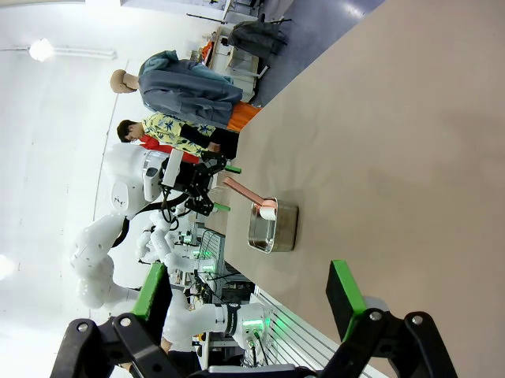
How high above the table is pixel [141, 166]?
Measured up from the table, pixel [141, 166] is at 35.5 centimeters.

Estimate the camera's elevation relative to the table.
The lens's height over the table is 29.5 centimeters.

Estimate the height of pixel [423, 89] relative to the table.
Measured up from the table, pixel [423, 89] is at 0.0 centimeters.

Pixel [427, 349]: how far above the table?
Pixel [427, 349] is 20.6 centimeters above the table.

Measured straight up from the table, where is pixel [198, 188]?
Measured up from the table, pixel [198, 188] is at 21.6 centimeters.

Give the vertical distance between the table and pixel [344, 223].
Measured up from the table, pixel [344, 223] is at 0.0 centimeters.

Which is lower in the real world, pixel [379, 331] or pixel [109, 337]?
Of pixel [379, 331] and pixel [109, 337], pixel [379, 331] is lower.

